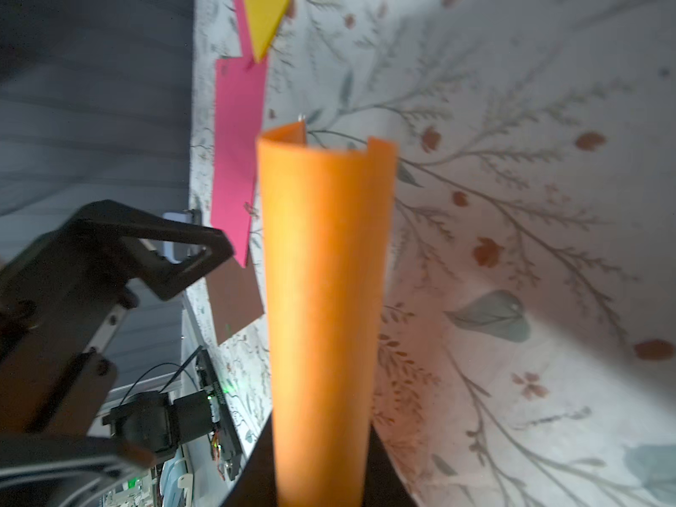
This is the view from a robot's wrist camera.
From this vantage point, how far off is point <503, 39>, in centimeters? 11.0 cm.
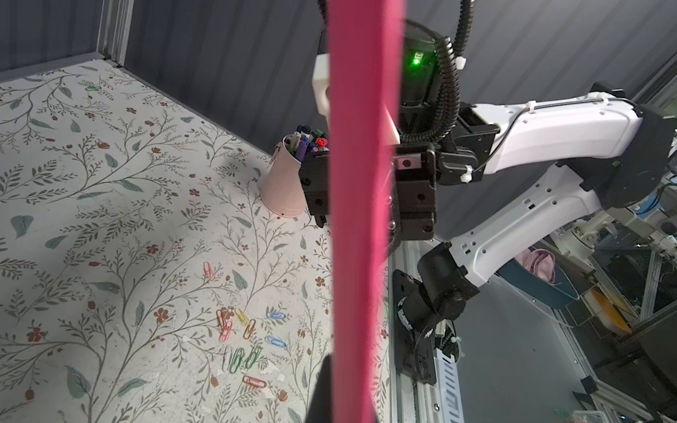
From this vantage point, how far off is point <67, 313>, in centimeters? 33.4 cm.
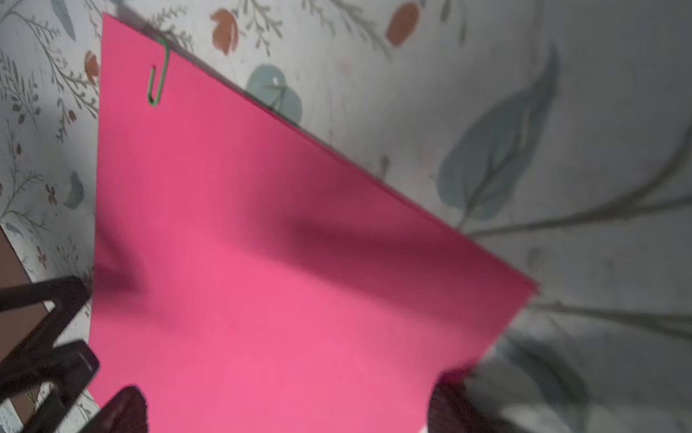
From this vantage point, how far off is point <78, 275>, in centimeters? 19.3 cm.
